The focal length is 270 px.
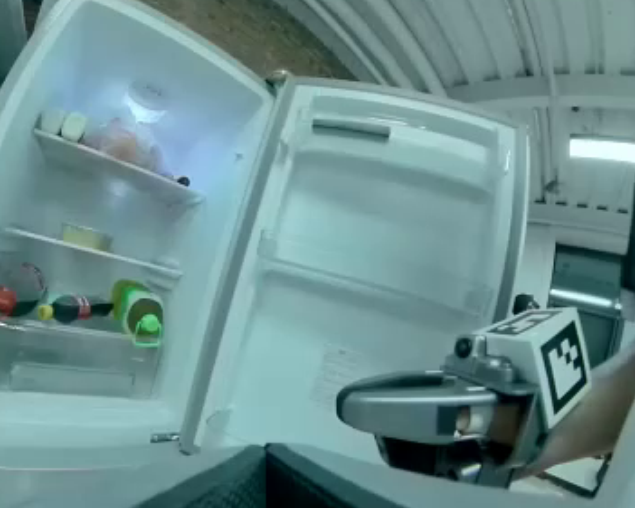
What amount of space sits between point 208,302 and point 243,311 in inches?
4.55

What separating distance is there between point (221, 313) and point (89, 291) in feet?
1.74

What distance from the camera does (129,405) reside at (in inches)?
17.89

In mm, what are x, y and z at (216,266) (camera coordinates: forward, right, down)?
(538, -207, 22)

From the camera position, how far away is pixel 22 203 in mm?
413

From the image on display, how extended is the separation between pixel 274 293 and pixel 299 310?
5.2 centimetres

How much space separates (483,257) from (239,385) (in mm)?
464

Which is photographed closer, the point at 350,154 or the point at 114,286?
the point at 350,154

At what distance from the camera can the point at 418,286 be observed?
431mm

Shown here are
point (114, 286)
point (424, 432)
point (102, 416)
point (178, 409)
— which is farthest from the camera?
point (114, 286)

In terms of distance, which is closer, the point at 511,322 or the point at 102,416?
the point at 511,322

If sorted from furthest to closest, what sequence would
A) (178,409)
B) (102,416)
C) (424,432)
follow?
(178,409) > (102,416) > (424,432)

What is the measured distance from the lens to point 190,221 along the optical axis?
67.1 centimetres

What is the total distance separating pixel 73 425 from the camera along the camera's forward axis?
0.30 m

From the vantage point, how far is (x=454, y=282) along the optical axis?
424mm

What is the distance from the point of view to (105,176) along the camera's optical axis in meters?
0.62

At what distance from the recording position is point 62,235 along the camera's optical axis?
0.47 metres

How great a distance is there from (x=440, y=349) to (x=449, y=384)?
0.24m

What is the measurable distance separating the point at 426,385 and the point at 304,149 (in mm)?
432

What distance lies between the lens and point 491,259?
1.390 ft

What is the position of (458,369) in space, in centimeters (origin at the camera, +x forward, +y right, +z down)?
(20.8, 12.1, 9.0)

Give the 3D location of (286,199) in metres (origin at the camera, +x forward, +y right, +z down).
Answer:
(0.497, -0.053, -0.098)

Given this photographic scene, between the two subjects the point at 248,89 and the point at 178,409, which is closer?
the point at 178,409
